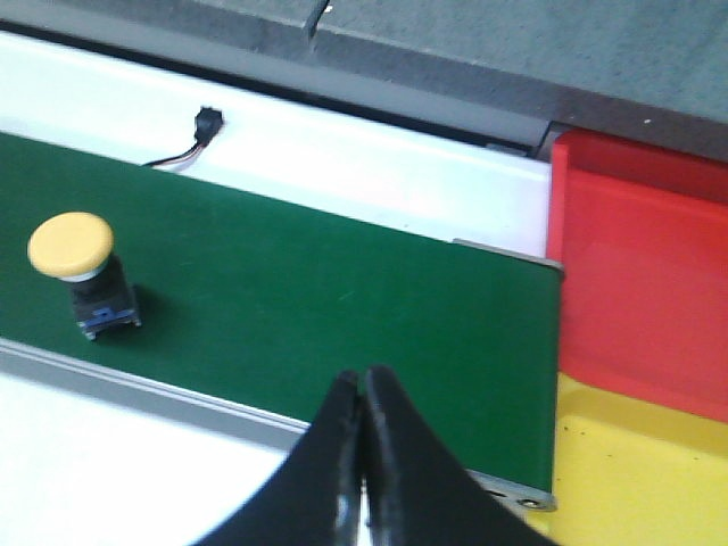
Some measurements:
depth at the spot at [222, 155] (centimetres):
50
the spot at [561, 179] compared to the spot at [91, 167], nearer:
spot at [91, 167]
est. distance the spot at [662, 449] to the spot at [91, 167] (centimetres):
44
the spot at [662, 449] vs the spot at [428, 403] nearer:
spot at [428, 403]
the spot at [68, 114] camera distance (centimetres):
51
